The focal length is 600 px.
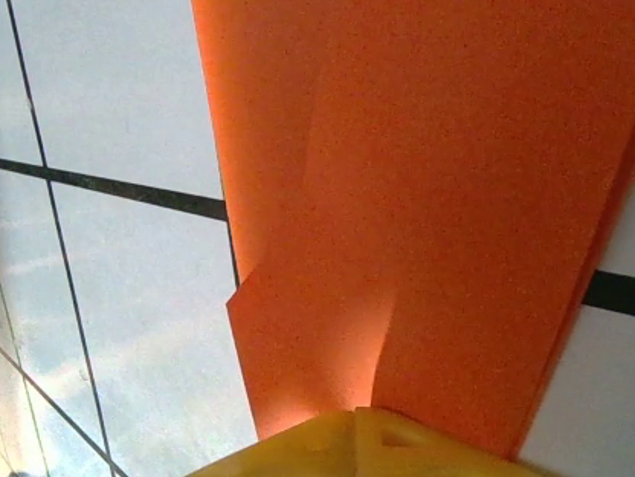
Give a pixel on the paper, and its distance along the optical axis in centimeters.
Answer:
(464,138), 6.5 centimeters

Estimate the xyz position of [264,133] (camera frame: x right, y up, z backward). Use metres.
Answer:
(-0.008, 0.016, -0.091)

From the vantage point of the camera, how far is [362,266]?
83 millimetres

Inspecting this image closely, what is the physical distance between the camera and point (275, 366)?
0.106m

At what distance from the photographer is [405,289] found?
0.078 meters

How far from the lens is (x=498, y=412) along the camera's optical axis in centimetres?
7.2

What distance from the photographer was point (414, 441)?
0.259ft

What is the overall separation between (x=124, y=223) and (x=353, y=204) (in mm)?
84

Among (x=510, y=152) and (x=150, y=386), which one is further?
(x=150, y=386)

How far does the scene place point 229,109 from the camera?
9.7 cm

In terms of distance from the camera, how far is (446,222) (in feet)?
0.228

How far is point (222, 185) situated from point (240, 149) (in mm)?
13

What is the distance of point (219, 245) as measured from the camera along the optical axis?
115 millimetres

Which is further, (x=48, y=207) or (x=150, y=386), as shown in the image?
(x=48, y=207)

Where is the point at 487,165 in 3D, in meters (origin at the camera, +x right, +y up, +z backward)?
(0.018, 0.008, -0.063)

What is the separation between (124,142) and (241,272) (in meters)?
0.049

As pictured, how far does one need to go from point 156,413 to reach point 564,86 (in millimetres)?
142

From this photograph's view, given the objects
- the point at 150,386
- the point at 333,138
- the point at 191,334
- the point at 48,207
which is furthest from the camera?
the point at 48,207
